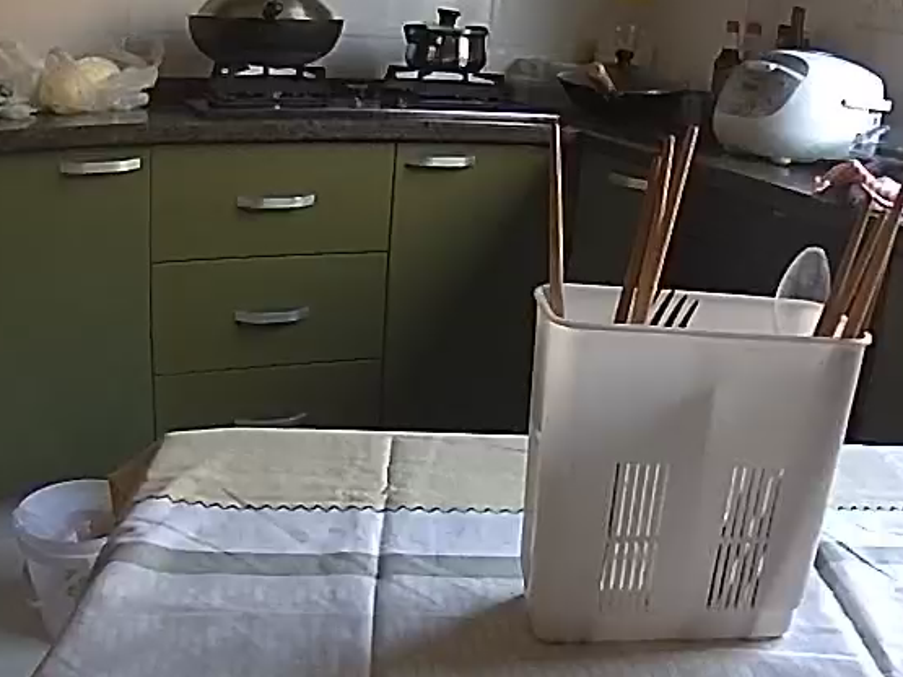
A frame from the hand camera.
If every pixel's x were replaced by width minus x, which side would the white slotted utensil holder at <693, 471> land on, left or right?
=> Left.
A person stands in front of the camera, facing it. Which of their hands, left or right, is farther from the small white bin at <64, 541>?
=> Left.
